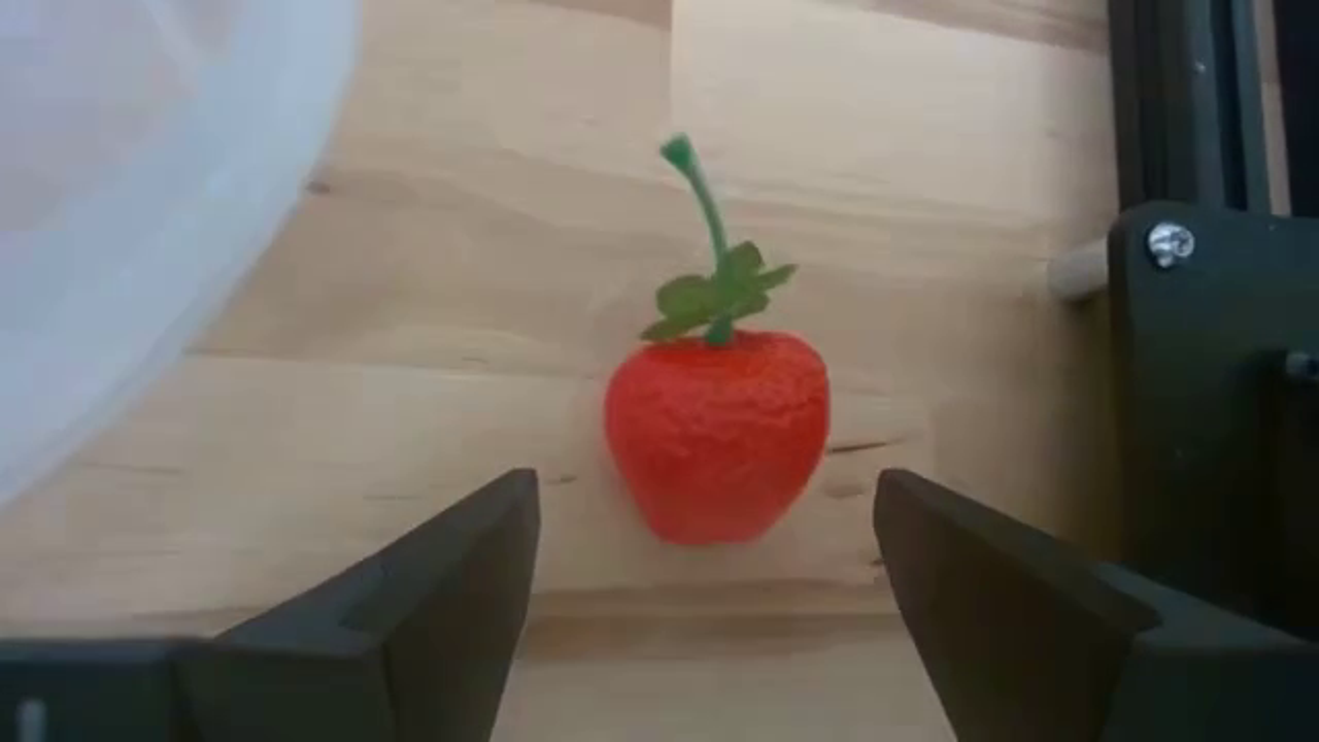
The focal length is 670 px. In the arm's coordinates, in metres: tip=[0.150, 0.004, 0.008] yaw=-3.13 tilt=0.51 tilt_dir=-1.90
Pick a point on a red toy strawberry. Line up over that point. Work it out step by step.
Red toy strawberry: pixel (716, 400)
Going straight down, the gripper lands at: (718, 486)
Offset right in the image ≈ -0.002 m
Offset up in the image ≈ 0.014 m
Image right, in the arm's axes = (cos(yaw), sin(yaw)) = (cos(-3.13), sin(-3.13)) = (-1.000, -0.012)
Image up, in the arm's axes = (-sin(yaw), cos(yaw)) = (0.012, -1.000)
Move = offset right × image right + offset up × image up = -0.002 × (-1.000, -0.012) + 0.014 × (0.012, -1.000) = (0.002, -0.014) m
Target = tip + move = (0.150, 0.004) + (0.002, -0.014) = (0.152, -0.010) m
Length of the move = √(0.002² + (-0.014)²) = 0.014 m
Lined up before the move (within 0.02 m)? 0.014 < 0.02, so yes
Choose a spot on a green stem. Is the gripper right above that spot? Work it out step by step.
Green stem: pixel (722, 326)
Going straight down, the gripper lands at: (718, 486)
Offset right in the image ≈ 0.000 m
Offset up in the image ≈ 0.027 m
Image right, in the arm's axes = (cos(yaw), sin(yaw)) = (cos(-3.13), sin(-3.13)) = (-1.000, -0.012)
Image up, in the arm's axes = (-sin(yaw), cos(yaw)) = (0.012, -1.000)
Move = offset right × image right + offset up × image up = 0.000 × (-1.000, -0.012) + 0.027 × (0.012, -1.000) = (0.000, -0.027) m
Target = tip + move = (0.150, 0.004) + (0.000, -0.027) = (0.150, -0.023) m
Length of the move = √(0.000² + (-0.027)²) = 0.027 m
Lined up (within 0.02 m)? 0.027 ≥ 0.02, so no
